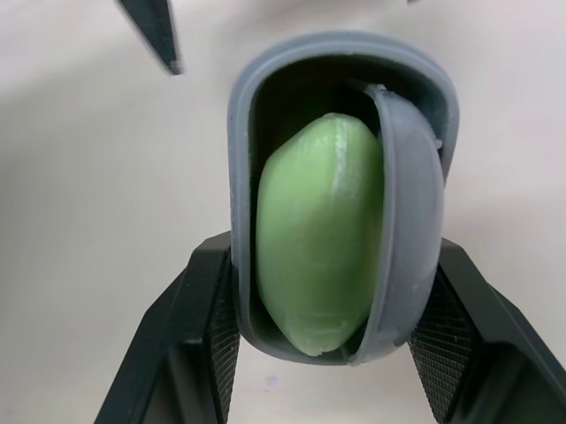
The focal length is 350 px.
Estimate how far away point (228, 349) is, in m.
0.067
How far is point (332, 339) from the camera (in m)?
0.063
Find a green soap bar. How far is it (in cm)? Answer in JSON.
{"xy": [321, 183], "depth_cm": 5.4}
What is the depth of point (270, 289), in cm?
6.3
